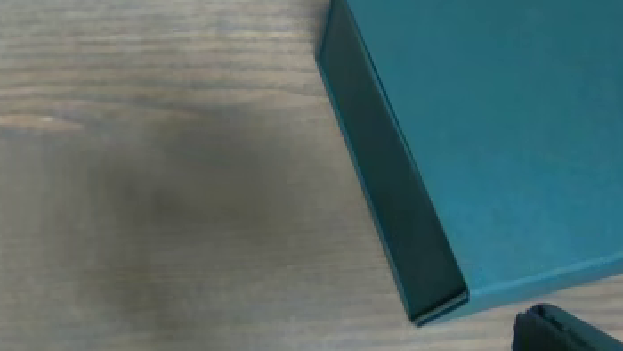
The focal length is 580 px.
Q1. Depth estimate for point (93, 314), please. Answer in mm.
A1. 307

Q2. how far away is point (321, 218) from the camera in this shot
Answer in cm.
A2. 34.8

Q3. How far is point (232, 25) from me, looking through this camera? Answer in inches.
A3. 15.5

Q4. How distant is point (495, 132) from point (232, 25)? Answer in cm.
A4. 19.6

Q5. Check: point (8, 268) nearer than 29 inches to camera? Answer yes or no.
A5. Yes.

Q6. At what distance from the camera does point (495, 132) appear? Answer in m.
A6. 0.290

